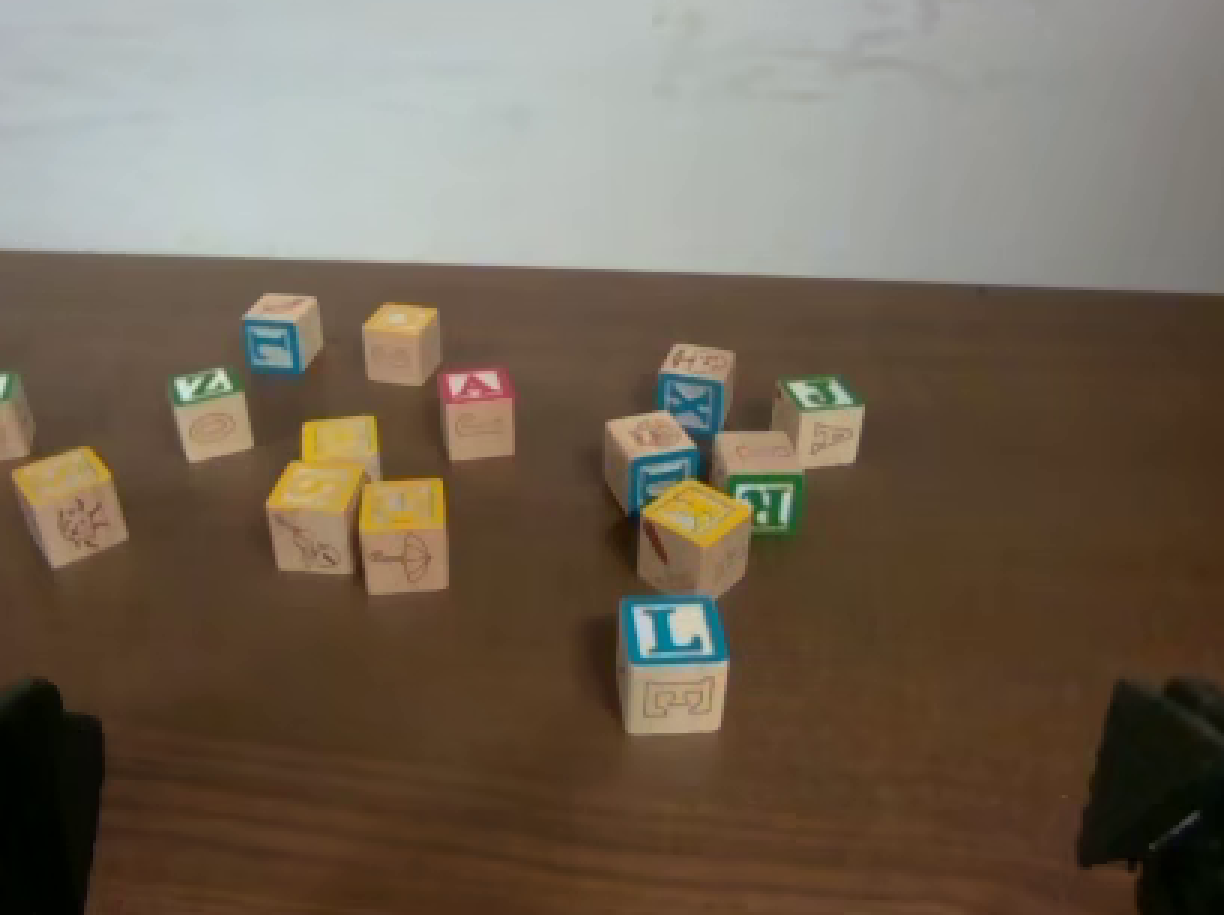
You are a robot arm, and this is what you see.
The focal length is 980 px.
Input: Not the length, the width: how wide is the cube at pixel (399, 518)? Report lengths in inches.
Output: Around 1.2 in
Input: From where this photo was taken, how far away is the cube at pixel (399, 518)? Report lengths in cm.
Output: Around 35.5 cm
